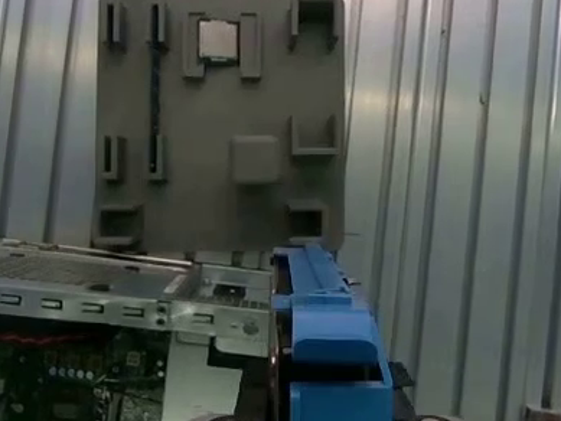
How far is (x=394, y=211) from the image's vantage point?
19.29 inches

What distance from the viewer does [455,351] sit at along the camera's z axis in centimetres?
49.4

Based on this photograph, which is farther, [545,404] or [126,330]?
[545,404]

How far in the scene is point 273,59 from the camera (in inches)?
18.66

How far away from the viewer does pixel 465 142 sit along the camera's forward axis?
49.0 centimetres

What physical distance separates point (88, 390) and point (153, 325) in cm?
19.2

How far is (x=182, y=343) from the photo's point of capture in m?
0.330

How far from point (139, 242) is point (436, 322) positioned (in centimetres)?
25.9

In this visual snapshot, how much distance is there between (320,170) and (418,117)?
0.098 m

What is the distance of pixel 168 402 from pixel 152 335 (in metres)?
0.143

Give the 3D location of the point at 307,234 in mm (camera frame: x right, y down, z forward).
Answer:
(22, 18, 455)

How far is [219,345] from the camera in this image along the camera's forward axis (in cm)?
31.9

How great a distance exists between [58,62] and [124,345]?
9.54 inches

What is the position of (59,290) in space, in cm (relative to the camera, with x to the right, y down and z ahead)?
(-11.9, 4.3, 31.3)

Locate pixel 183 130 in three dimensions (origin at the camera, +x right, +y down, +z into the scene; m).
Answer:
(-0.080, -0.067, 0.474)

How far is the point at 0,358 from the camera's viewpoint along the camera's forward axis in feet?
1.530

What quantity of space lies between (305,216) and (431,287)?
13.0 cm

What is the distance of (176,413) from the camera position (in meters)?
0.331

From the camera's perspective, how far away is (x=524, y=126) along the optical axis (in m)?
0.495
